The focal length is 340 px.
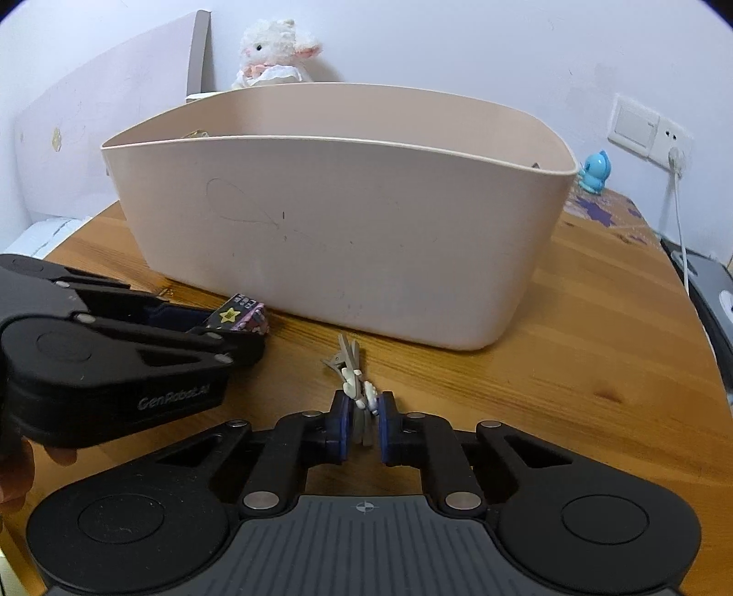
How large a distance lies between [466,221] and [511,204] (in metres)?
0.019

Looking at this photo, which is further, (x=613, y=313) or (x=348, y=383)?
(x=613, y=313)

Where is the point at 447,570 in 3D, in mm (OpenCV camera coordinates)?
(12, 37, 41)

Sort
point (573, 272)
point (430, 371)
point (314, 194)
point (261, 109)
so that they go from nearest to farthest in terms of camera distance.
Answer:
1. point (314, 194)
2. point (430, 371)
3. point (573, 272)
4. point (261, 109)

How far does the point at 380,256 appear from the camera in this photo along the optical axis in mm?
147

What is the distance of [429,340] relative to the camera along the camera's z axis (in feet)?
0.614

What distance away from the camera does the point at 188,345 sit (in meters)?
0.117

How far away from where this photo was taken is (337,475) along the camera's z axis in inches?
5.74

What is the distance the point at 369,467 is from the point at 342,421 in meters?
0.062

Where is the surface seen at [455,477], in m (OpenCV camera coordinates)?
(0.019, 0.033, 0.065)

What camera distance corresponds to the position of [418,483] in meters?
0.144

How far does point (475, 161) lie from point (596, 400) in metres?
0.166

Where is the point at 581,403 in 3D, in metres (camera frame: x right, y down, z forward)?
(0.130, 0.049, 0.173)

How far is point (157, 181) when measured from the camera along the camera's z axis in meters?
0.147

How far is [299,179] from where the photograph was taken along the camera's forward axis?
4.92 inches

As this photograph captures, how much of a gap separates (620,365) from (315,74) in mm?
649

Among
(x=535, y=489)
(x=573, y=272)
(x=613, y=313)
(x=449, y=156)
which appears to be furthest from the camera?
(x=573, y=272)

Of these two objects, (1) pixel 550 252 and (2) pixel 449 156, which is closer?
(2) pixel 449 156

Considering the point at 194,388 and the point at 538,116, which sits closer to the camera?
the point at 194,388

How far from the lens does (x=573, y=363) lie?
7.68 inches

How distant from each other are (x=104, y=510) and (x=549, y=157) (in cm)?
25.3

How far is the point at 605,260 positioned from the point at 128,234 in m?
0.509

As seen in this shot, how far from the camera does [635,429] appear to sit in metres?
0.158
